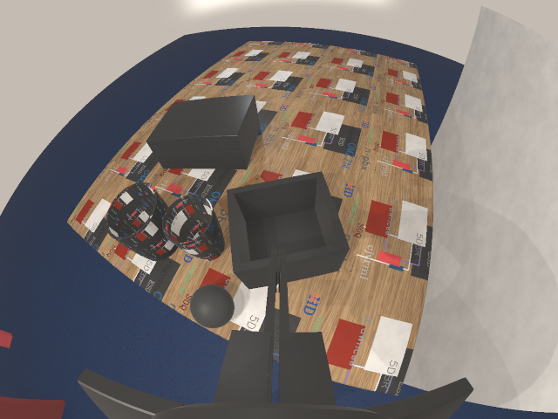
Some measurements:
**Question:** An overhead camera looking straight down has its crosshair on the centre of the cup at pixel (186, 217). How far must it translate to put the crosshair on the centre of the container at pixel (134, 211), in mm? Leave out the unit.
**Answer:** 96

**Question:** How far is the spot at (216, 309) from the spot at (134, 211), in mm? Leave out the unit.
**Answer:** 220

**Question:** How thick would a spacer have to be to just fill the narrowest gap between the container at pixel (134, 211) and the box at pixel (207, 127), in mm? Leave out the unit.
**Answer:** 106

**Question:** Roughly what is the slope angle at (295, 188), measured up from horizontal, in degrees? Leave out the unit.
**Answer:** 90

